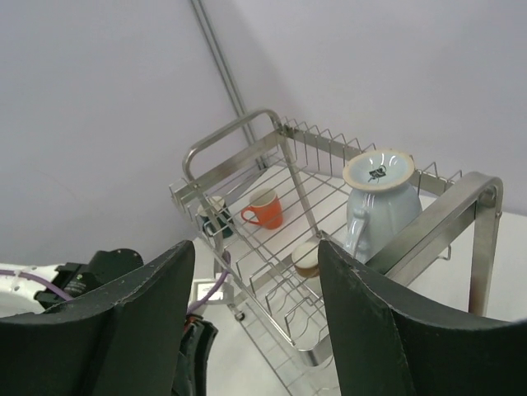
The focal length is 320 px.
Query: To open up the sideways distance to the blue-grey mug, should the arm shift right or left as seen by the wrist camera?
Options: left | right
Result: left
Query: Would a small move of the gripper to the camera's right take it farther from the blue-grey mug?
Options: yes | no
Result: no
